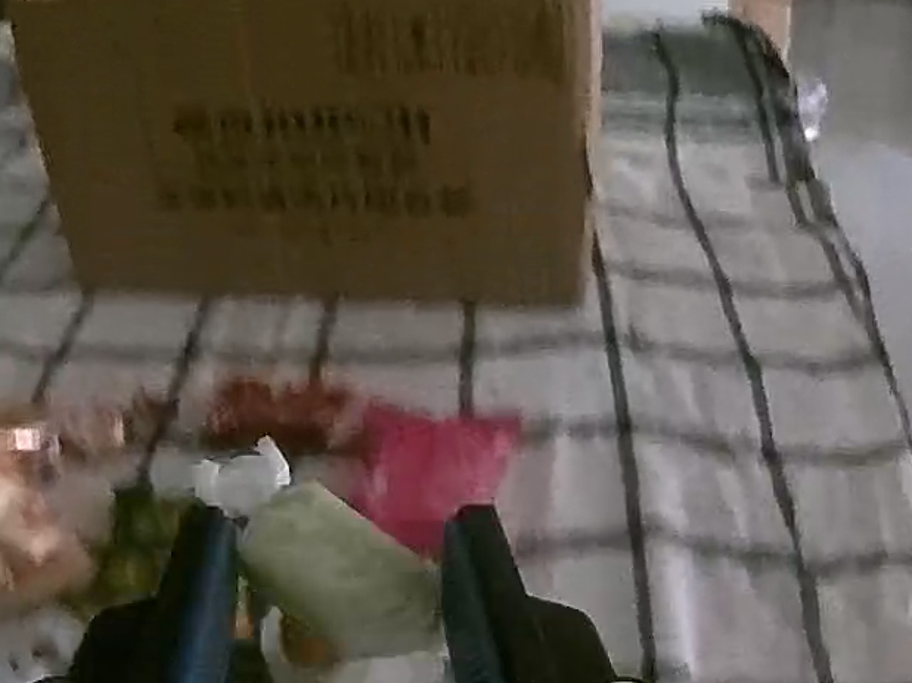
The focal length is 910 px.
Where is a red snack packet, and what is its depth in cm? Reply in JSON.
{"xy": [427, 465], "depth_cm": 29.0}
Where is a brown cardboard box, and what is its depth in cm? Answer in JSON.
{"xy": [279, 92], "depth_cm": 34.1}
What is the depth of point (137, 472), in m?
0.325
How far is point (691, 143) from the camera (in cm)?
49.6
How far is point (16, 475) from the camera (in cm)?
28.8
